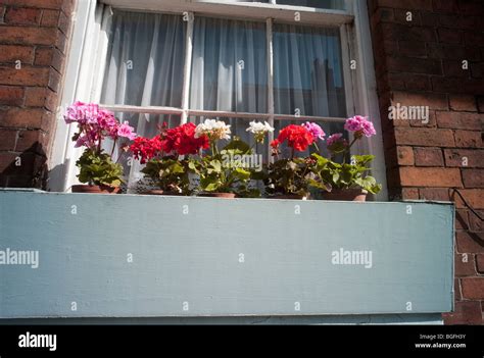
Q: how long is the red brick near [430, 176] actually, not in the image
Tell me briefly.
A: 0.7 ft end to end.
Q: Looking at this picture, how long is the terracotta flower pot near [96, 189]? Tell me briefly.
A: Around 0.5 ft, longest side.
Q: need width of the window pane near [229, 65]
Tell me briefly.
A: The window pane near [229, 65]: about 1.0 ft.
Q: Which is further off, the sheer curtain near [144, 70] or the terracotta flower pot near [96, 189]? Answer in a sentence.
A: The sheer curtain is further.
